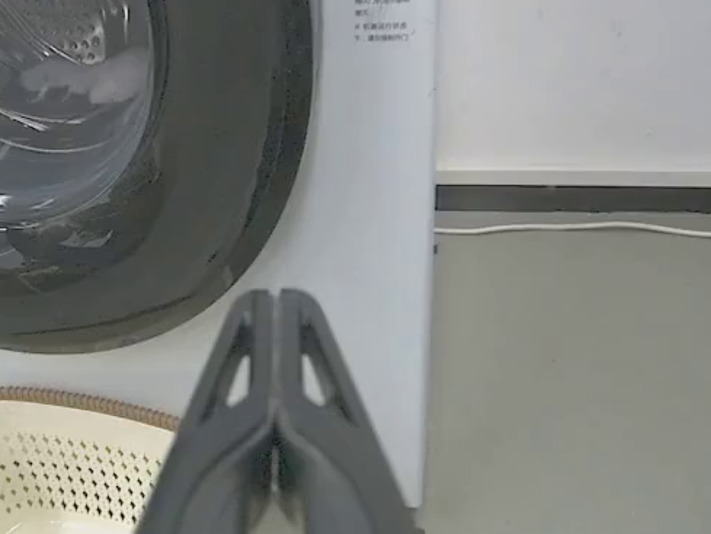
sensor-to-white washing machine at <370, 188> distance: 45.0cm
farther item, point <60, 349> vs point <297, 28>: point <60, 349>
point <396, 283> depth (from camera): 49.3cm
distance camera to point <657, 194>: 102.5cm
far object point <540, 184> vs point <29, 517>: point <540, 184>
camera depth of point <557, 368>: 82.3cm
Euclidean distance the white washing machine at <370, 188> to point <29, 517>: 47.9cm
